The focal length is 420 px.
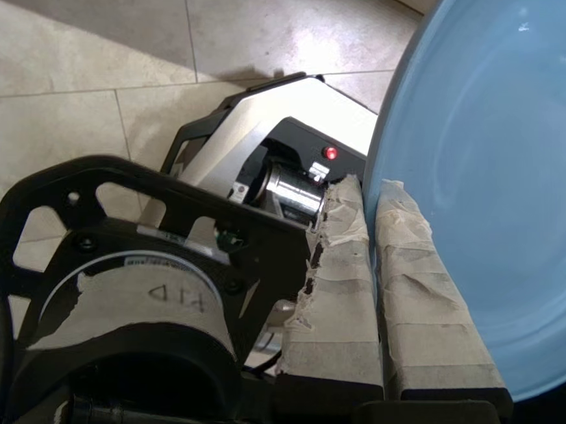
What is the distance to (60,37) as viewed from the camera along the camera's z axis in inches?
36.82

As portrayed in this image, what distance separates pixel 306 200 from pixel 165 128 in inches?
15.39

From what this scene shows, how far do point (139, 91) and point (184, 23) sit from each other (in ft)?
0.602

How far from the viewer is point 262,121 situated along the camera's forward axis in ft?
2.760

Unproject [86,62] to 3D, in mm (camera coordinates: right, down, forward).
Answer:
(-418, -322, 961)

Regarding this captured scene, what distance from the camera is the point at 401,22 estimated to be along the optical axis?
42.30 inches

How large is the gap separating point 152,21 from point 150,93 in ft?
0.503

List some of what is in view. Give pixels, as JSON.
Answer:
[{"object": "light-blue plate", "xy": [552, 176]}]

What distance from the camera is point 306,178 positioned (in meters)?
0.943

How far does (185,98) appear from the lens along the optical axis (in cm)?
102.9

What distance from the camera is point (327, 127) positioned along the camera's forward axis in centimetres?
87.4

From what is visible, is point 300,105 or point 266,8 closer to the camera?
point 300,105

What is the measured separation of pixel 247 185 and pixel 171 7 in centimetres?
42.8

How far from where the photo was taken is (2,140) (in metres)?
0.975

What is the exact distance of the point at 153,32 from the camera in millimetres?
967

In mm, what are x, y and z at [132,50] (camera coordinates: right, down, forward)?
(-327, -356, 971)

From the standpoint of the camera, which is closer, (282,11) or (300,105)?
(300,105)
